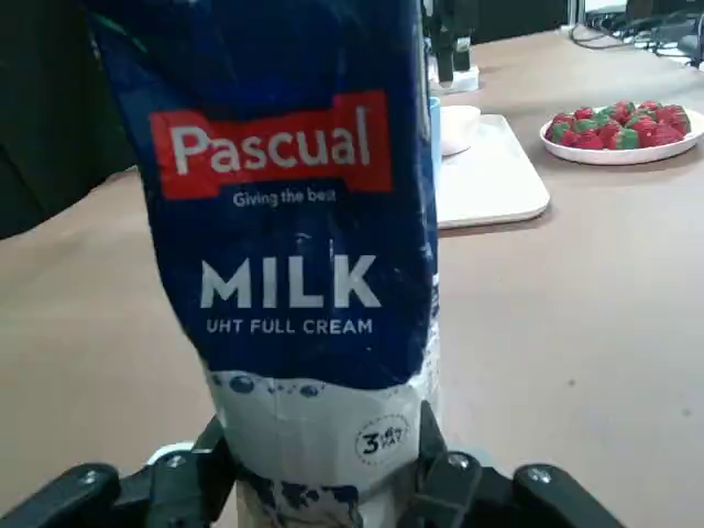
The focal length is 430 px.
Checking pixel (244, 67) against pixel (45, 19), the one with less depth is pixel (244, 67).
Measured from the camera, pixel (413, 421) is 104 mm away.
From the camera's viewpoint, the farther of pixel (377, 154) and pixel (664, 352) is pixel (664, 352).
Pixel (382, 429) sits 100 mm from the camera.
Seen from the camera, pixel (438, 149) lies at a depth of 517 mm.
